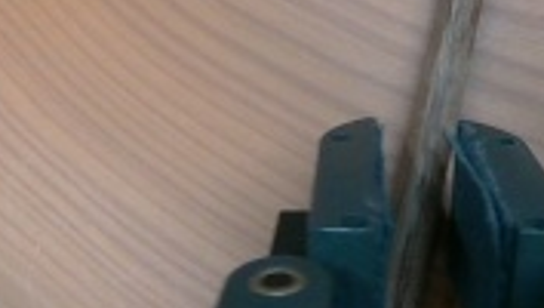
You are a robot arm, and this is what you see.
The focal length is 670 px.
Query: Work out how far the spot at <4, 226> is from the camera's viewpoint. Answer in centimeters. A rough figure will do.
Result: ~12 centimeters
Query: Work out how far the spot at <527, 127> is from the camera's viewpoint. Answer in centimeters. A rough figure will do.
Result: ~11 centimeters
Query: Work out how far the spot at <182, 247> is from the camera's viewpoint. Answer in centimeters. A rough figure will do.
Result: ~11 centimeters
